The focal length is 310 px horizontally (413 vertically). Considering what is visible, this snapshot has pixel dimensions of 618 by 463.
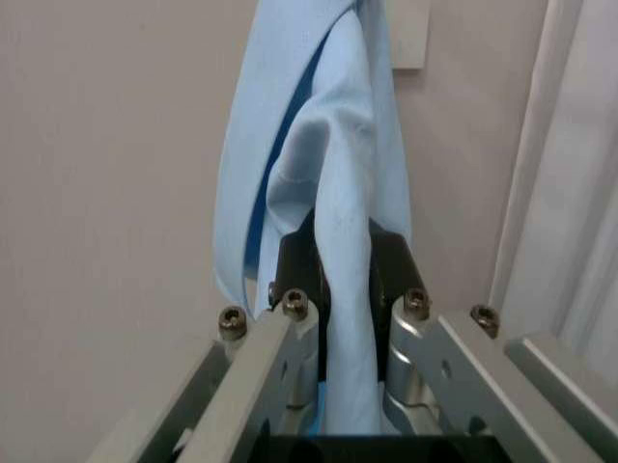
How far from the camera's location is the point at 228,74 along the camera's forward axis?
15.97 inches

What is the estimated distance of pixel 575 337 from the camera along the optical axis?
0.472 m

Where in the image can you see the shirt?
[337,116]
